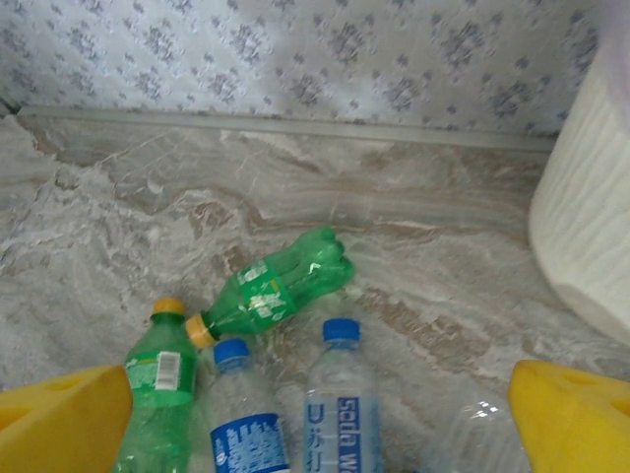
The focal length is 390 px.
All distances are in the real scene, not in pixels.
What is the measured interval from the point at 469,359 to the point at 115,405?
31.0 centimetres

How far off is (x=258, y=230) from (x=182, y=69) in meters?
0.24

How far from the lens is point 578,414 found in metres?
0.07

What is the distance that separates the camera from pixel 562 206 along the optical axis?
283 mm

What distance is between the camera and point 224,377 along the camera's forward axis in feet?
1.04

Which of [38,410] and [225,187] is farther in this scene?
[225,187]

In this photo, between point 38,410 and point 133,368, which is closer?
point 38,410

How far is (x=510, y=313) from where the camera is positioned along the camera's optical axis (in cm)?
34.3

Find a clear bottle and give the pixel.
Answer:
[343, 419]

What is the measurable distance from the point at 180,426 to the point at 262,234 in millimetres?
202

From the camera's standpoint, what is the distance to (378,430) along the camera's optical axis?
281 mm

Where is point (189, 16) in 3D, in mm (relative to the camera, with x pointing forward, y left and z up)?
(416, 139, 241)

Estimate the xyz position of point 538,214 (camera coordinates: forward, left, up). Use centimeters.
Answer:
(33.2, -19.4, 2.0)

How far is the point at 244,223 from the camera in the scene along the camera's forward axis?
0.44 m

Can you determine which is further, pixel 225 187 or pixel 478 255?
pixel 225 187

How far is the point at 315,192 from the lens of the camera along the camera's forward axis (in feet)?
1.45

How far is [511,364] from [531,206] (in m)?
0.15

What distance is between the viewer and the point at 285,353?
36.2 centimetres
